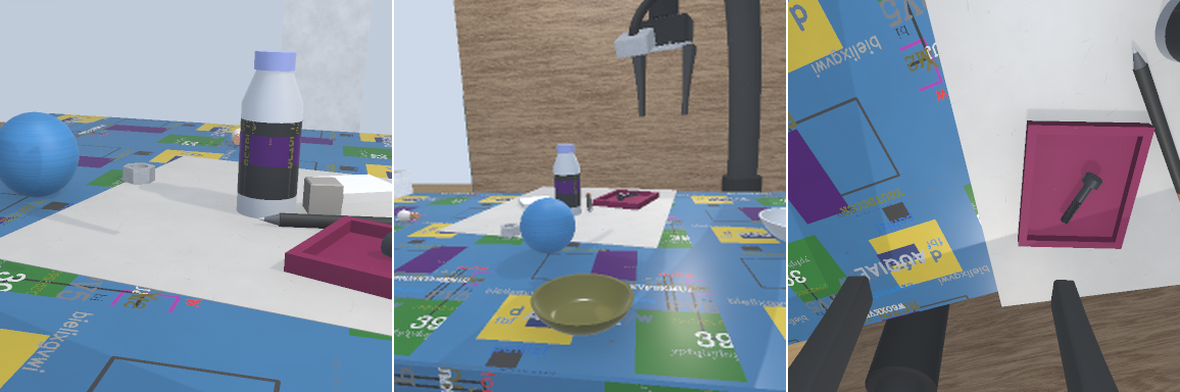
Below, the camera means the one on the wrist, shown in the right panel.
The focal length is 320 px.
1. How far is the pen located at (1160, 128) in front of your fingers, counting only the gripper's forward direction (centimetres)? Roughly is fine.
15 cm
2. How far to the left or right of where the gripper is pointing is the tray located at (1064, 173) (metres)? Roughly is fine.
right: 0.07 m
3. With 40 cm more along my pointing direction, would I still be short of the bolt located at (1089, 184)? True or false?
false
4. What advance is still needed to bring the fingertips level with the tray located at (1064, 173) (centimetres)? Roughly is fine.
16 cm
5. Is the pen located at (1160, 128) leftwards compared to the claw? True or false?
false
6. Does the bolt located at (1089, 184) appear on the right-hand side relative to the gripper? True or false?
true
